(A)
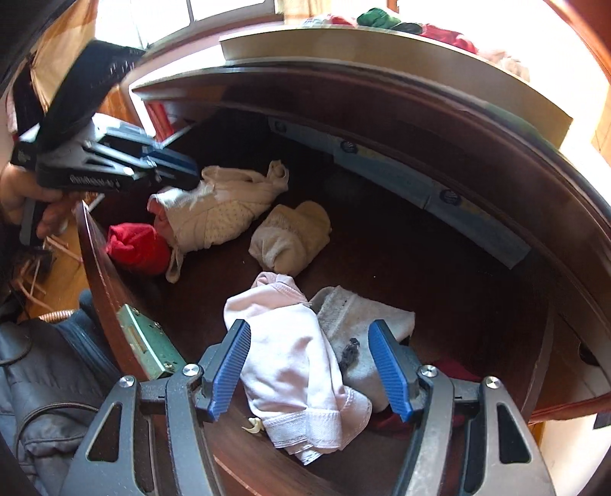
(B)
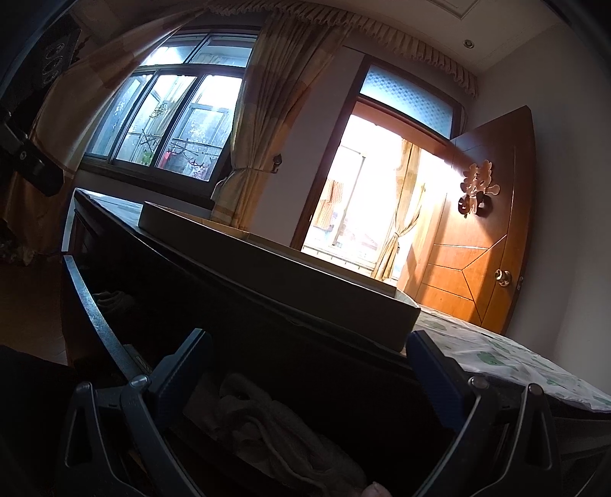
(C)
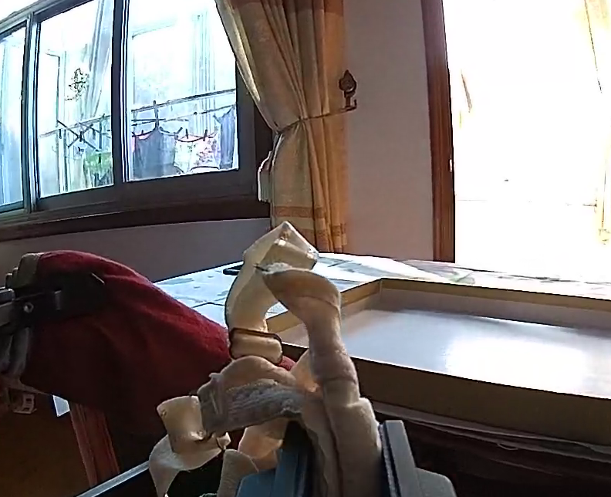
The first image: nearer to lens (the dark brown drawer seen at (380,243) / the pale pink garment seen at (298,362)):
the pale pink garment
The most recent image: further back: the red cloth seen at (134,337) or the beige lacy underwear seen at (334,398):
the red cloth
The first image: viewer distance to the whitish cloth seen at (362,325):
15.2 centimeters
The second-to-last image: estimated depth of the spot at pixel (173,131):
125.1 centimeters
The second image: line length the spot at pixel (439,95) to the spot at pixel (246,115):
143.5 centimeters
